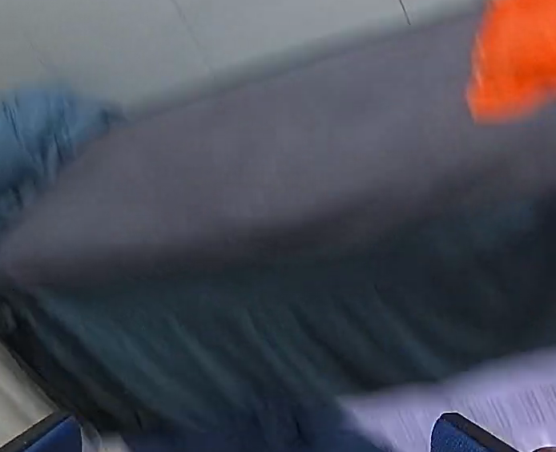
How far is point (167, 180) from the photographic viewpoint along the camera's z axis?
40.14 inches

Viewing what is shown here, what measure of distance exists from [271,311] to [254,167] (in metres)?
0.24

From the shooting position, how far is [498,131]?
0.64 metres

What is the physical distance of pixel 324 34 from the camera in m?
1.35

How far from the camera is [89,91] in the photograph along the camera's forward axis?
1756 mm

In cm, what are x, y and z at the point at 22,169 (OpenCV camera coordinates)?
(-70.4, -16.7, 152.6)

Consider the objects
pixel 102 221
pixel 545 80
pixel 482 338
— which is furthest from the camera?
pixel 102 221

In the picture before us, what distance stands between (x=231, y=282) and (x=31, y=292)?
524 mm

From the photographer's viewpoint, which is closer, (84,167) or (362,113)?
(362,113)

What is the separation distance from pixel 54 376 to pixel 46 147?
679 mm

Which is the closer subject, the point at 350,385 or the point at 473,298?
the point at 473,298

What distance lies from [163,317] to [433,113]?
621 millimetres

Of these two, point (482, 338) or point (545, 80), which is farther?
point (482, 338)

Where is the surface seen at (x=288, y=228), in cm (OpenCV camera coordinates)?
(1.4, 0.4, 81.6)

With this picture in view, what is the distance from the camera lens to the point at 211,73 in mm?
1546

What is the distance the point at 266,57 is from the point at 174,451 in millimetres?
1180

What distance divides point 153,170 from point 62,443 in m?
1.02

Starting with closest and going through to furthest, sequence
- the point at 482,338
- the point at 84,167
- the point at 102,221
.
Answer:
the point at 482,338 < the point at 102,221 < the point at 84,167

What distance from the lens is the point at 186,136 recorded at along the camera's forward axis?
1156mm

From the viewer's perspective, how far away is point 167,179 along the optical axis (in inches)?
40.47

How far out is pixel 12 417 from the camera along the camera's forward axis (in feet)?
3.15

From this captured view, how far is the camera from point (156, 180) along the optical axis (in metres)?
1.04

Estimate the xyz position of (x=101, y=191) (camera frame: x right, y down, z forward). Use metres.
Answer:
(-0.353, -0.072, 1.147)
